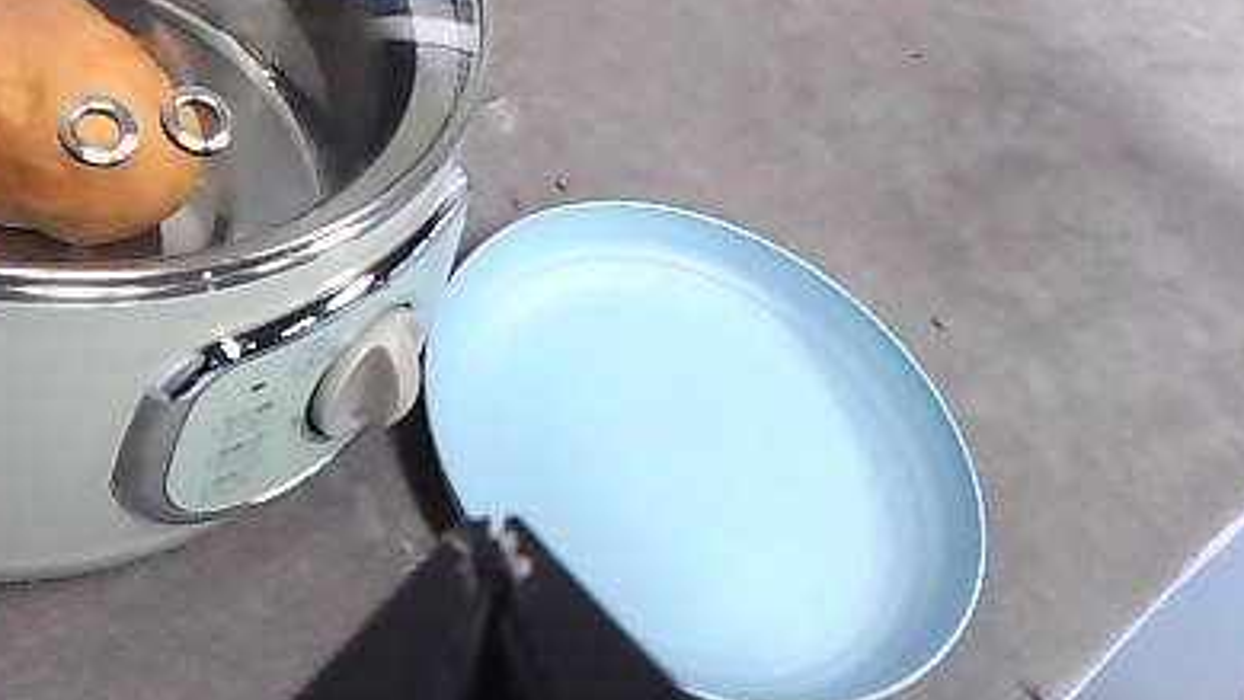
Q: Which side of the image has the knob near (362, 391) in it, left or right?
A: left
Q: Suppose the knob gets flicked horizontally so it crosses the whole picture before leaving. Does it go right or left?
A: right
